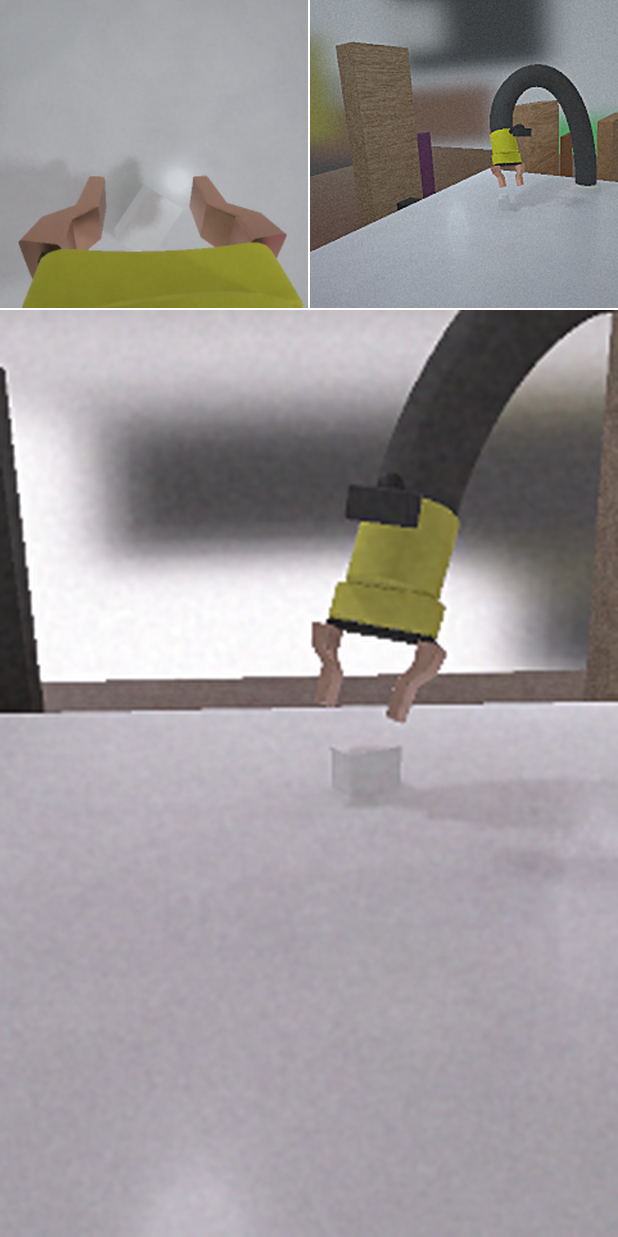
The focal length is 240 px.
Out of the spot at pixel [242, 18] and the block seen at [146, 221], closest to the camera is the block seen at [146, 221].
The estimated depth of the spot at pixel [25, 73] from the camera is 7.3 inches.
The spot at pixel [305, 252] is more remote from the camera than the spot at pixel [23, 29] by 2.5 inches.
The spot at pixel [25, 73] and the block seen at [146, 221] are 6.6 inches apart.
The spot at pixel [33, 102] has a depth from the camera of 7.4 inches.
